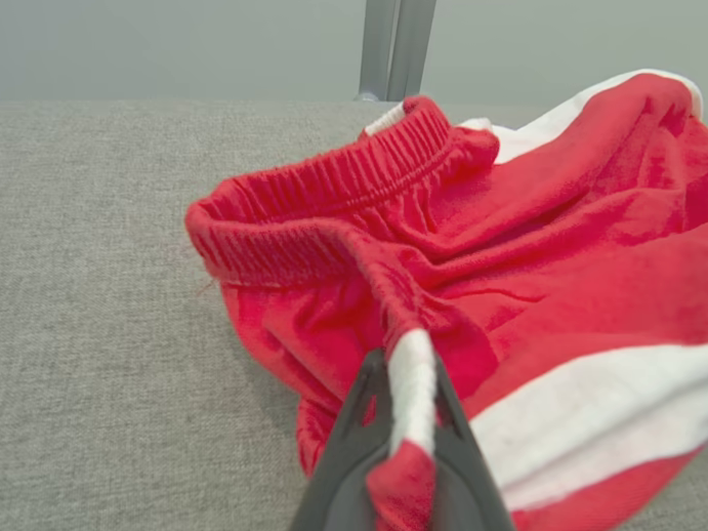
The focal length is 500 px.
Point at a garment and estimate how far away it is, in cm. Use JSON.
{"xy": [601, 241], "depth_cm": 18.4}
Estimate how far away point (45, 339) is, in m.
0.149
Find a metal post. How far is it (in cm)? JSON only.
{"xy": [405, 39], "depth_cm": 55.1}
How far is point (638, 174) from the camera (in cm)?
21.6
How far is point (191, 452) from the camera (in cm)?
13.2
